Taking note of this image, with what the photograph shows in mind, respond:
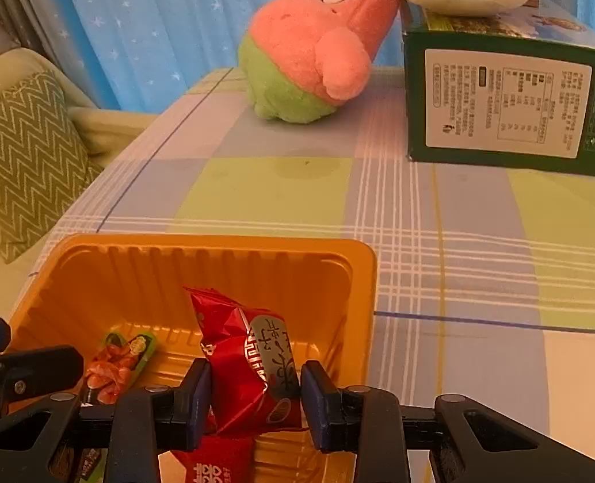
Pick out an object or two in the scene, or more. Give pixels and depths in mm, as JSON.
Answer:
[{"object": "green carton", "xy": [511, 111], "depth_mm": 335}, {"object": "orange plastic tray", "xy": [119, 272], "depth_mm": 273}, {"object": "red candy packet", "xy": [252, 364], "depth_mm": 133}, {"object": "zigzag cushion", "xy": [16, 163], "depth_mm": 901}, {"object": "dark sausage snack packet", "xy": [119, 364], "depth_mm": 245}]

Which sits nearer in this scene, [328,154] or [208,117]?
[328,154]

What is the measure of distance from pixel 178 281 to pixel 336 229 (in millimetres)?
133

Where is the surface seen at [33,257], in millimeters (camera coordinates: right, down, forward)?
(-642, 33, 916)

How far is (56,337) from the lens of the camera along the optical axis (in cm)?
24.8

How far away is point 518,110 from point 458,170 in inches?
3.22

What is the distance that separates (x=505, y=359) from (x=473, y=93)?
22.0 cm

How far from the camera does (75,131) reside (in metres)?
1.049

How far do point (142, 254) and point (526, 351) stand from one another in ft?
0.826

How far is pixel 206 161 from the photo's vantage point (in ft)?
1.446

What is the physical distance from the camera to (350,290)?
0.734 feet

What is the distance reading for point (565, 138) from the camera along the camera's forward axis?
0.334 metres

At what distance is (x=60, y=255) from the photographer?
0.265 meters

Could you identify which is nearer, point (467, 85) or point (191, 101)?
point (467, 85)

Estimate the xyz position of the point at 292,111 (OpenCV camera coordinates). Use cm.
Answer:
(-0.4, -13.9, 44.6)

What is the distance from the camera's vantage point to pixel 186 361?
268 mm

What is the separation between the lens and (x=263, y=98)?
0.449m

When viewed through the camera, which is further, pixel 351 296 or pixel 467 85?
pixel 467 85
